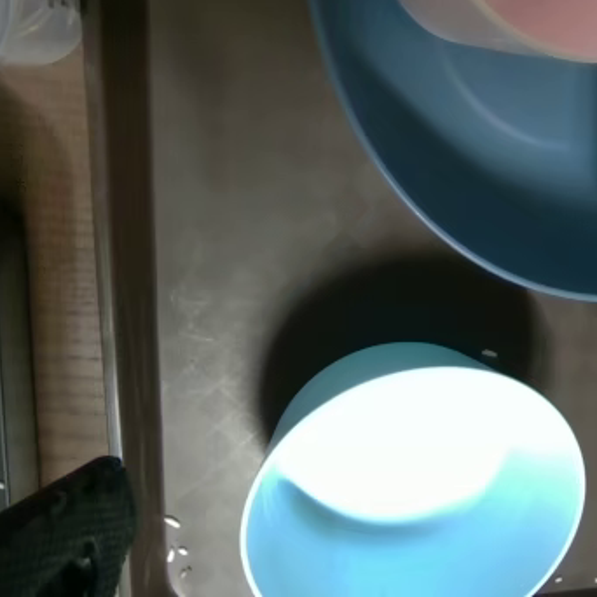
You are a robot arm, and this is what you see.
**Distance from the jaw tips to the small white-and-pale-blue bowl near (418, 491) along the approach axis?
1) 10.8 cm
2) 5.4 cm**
1

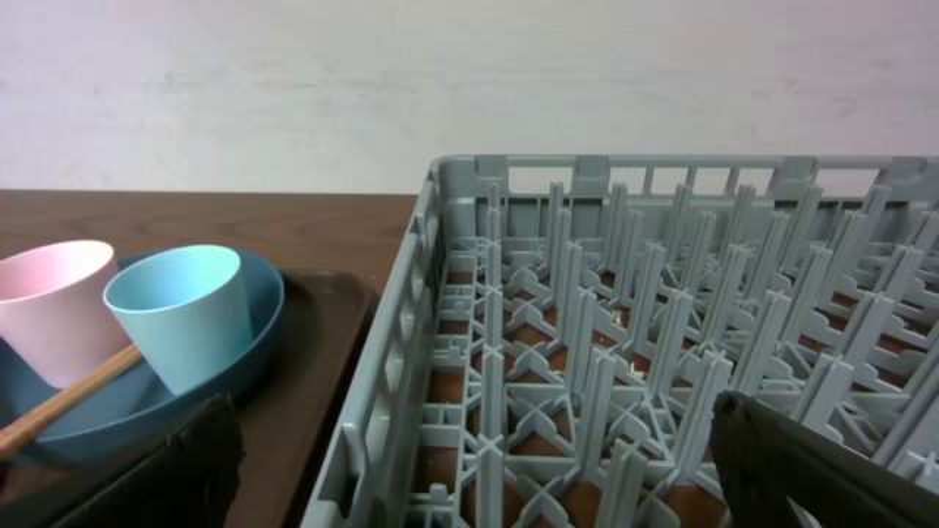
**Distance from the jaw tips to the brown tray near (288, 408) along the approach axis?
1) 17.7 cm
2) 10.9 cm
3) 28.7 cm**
1

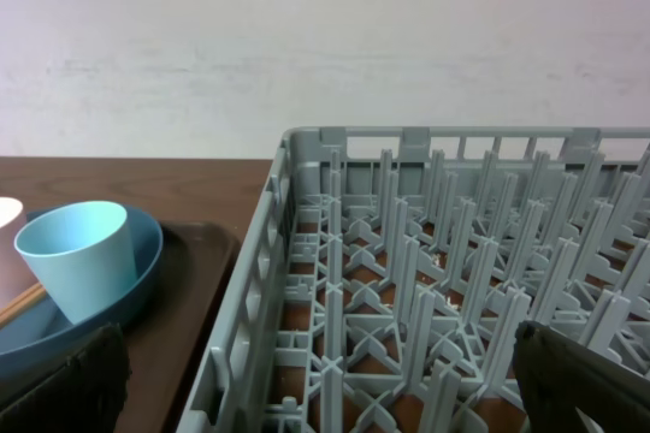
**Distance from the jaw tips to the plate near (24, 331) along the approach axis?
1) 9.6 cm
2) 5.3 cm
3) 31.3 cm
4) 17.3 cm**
4

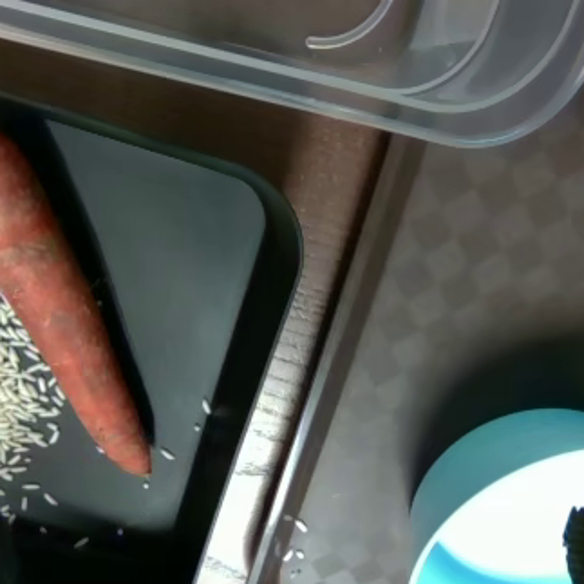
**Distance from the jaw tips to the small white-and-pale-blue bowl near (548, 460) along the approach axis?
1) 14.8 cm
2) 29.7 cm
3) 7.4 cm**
3

